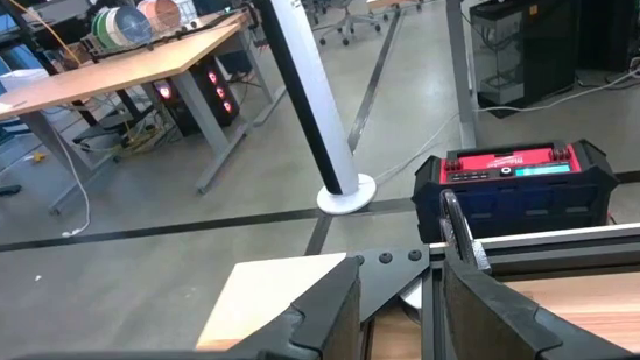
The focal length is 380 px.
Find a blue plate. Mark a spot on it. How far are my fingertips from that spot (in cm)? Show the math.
Where the fingertips would meet: pixel (403, 273), depth ≈ 11.0 cm
Blue plate: pixel (133, 23), depth ≈ 255.0 cm
Ahead = object depth − fingertip depth = 255.0 − 11.0 = 244.0 cm
Right of the fingertips ≈ -161.5 cm
Down from the fingertips ≈ -127.5 cm
Distance = √(ahead² + right² + down²) = √(244.0² + (-161.5)² + (-127.5)²) = 319.2 cm
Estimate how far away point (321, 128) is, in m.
1.521
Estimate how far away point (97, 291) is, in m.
1.798
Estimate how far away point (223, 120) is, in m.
2.881
